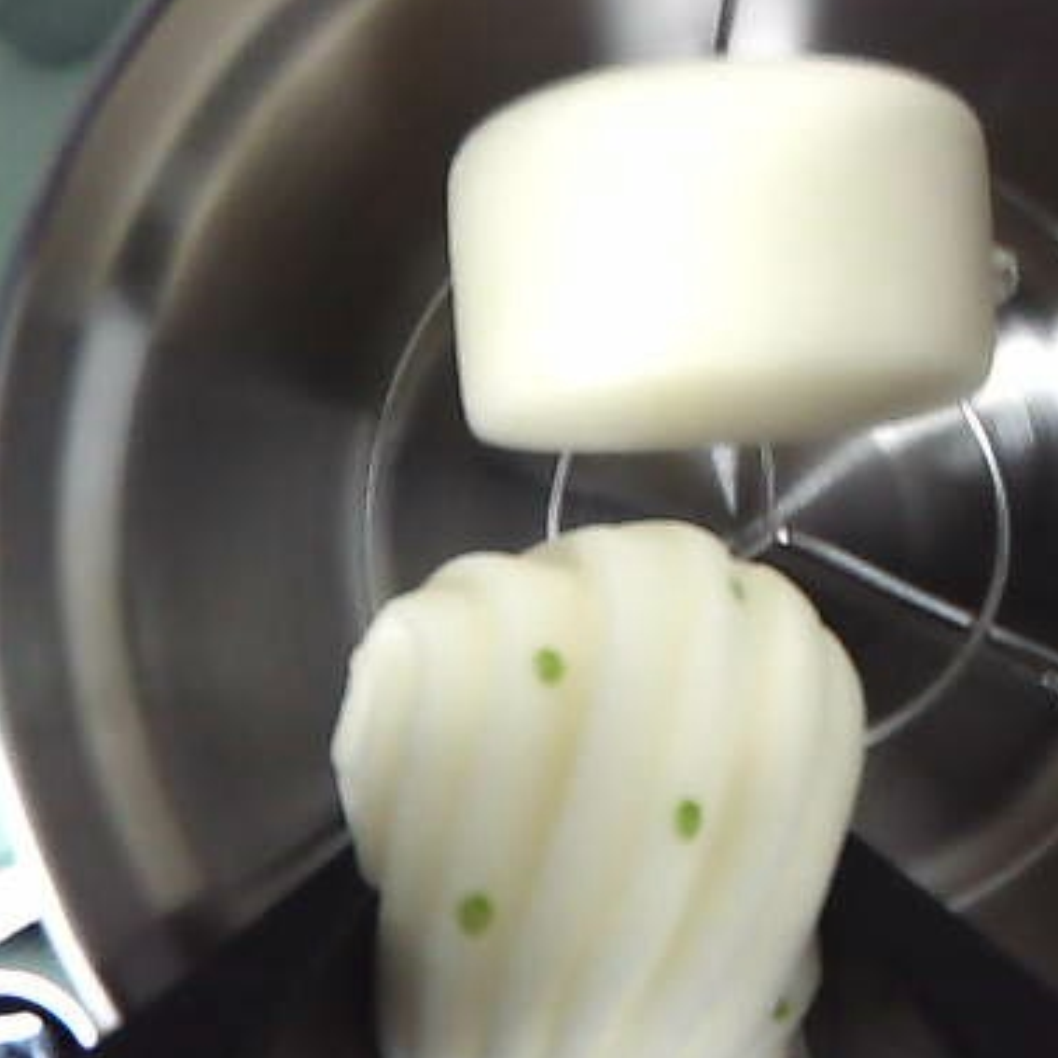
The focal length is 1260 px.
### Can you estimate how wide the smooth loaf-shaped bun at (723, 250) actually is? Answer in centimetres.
It measures about 3.8 centimetres.

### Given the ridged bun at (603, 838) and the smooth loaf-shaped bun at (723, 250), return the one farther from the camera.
The smooth loaf-shaped bun is the farther one.

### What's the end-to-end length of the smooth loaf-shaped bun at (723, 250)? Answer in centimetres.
About 5.9 centimetres.

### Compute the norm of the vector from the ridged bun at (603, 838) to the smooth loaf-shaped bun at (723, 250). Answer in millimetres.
I get 61 millimetres.

